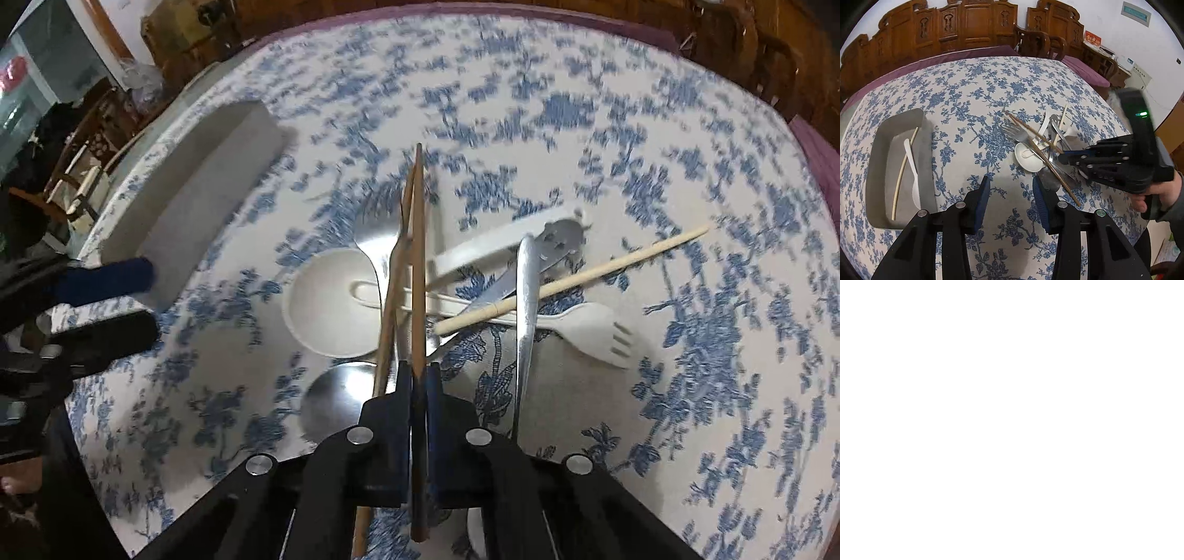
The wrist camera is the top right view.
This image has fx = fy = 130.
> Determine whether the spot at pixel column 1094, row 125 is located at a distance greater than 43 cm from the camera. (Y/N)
N
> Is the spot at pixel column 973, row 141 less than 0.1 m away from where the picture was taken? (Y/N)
N
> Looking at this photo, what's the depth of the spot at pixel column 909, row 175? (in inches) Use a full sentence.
In camera coordinates, the spot at pixel column 909, row 175 has a depth of 7.0 in.
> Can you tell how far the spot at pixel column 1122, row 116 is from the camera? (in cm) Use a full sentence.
The distance from the camera to the spot at pixel column 1122, row 116 is 123.8 cm.
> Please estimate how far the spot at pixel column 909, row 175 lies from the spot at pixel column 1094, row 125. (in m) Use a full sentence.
Measured point to point, the spot at pixel column 909, row 175 and the spot at pixel column 1094, row 125 are 0.448 m apart.
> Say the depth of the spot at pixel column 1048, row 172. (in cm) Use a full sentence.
The spot at pixel column 1048, row 172 is at a depth of 22.2 cm.
